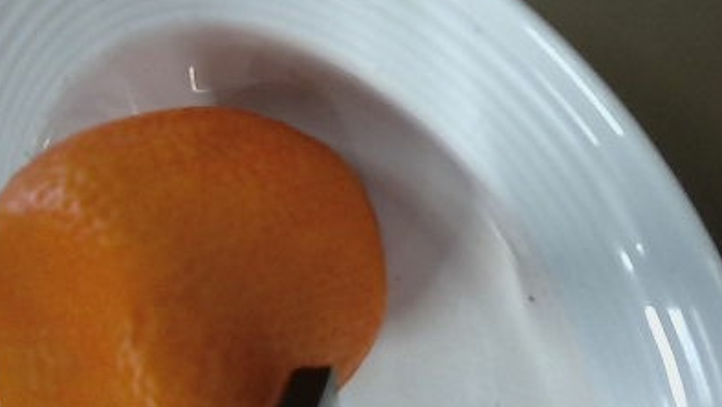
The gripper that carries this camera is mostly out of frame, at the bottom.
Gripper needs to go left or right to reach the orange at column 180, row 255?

left

